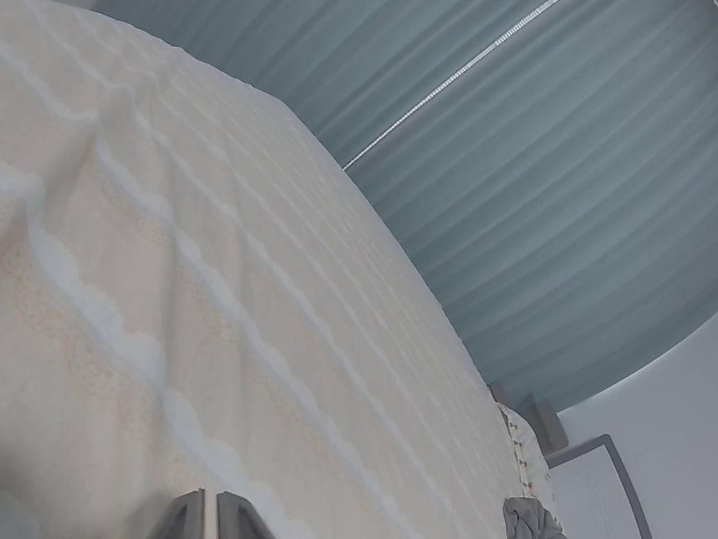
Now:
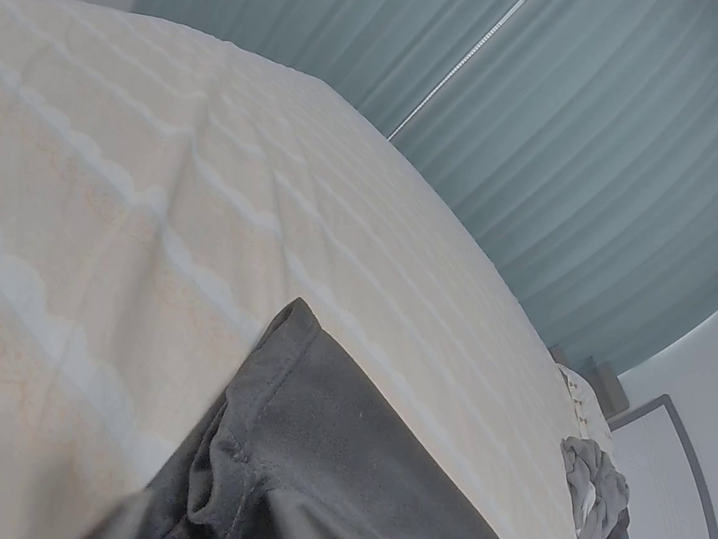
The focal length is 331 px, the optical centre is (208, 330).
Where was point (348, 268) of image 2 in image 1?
[276, 397]
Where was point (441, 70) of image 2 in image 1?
[406, 101]
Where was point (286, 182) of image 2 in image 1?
[201, 255]
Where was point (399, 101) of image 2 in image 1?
[361, 129]
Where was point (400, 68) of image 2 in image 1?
[364, 95]
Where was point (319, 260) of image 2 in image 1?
[230, 401]
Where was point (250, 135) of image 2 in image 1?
[159, 177]
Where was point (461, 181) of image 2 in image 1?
[415, 215]
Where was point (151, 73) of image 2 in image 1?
[32, 82]
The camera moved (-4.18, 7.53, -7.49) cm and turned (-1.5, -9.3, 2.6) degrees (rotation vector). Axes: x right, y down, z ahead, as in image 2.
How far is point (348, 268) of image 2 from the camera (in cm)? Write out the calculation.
Match in image 1: (276, 397)
Lens distortion: too large to triangulate
Estimated depth ≈ 23.8 cm
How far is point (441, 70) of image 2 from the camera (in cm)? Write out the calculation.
Match in image 1: (406, 101)
Lens distortion: too large to triangulate
Estimated depth ≈ 94.8 cm
